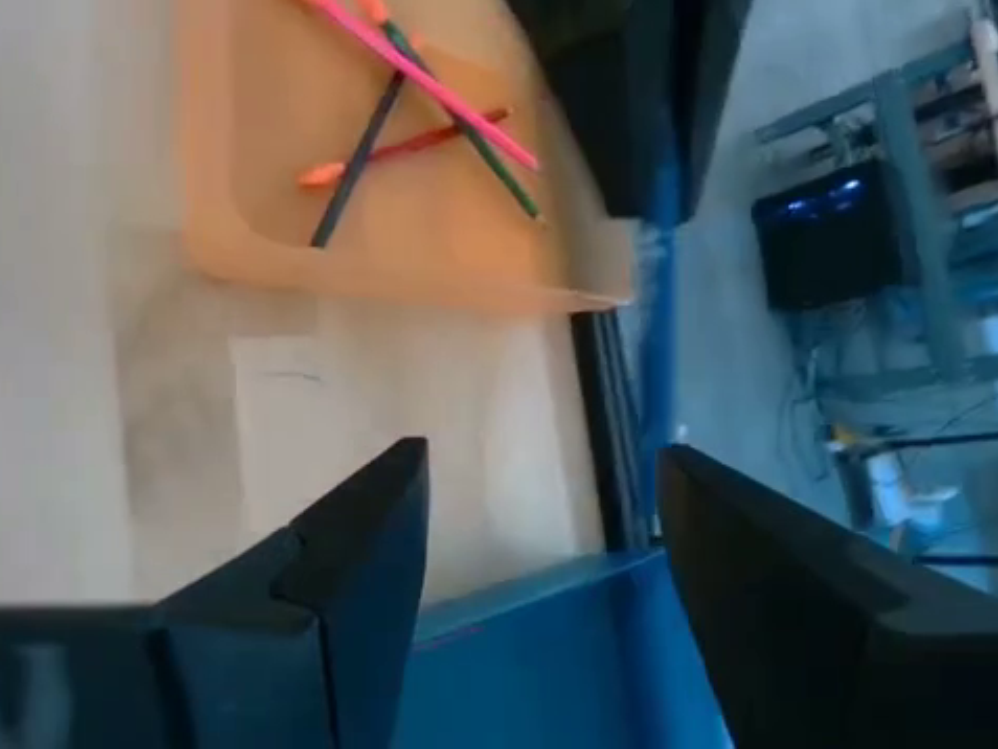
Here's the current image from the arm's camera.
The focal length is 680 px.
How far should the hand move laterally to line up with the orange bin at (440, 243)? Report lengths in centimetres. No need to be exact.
3 centimeters left
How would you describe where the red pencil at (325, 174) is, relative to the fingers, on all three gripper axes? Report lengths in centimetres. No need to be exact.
8 centimeters left, 3 centimeters up, 26 centimeters forward
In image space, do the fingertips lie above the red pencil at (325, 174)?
No
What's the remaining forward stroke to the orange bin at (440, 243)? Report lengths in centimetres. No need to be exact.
Approximately 30 centimeters
